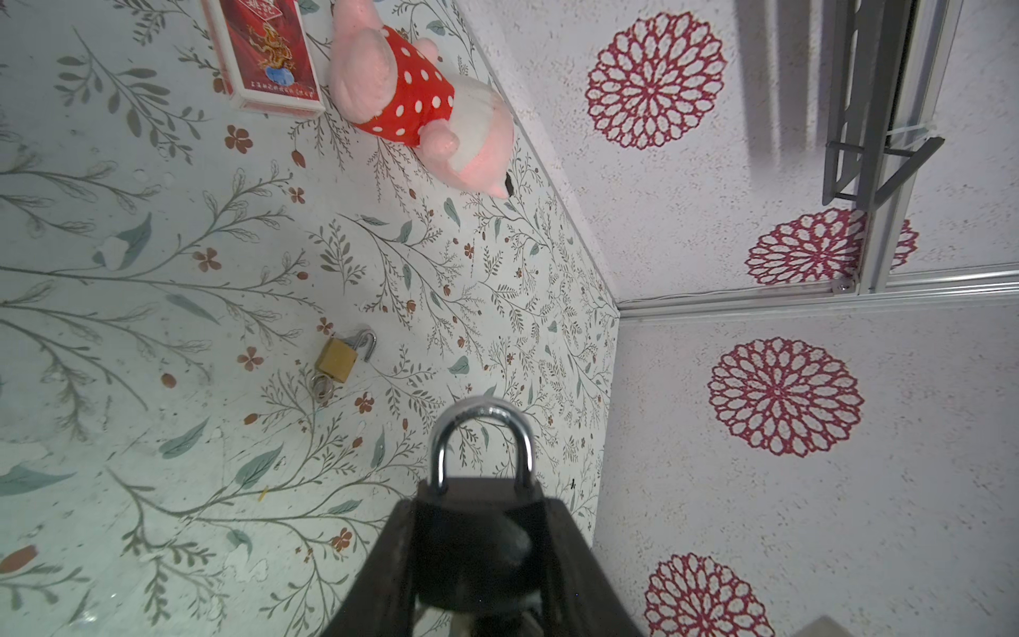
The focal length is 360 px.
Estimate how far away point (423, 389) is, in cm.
34.7
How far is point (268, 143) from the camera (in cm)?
25.2
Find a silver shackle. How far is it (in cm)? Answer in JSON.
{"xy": [504, 410], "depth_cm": 9.3}
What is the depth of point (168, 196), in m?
0.207
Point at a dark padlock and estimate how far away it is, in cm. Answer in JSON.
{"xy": [479, 529], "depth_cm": 8.3}
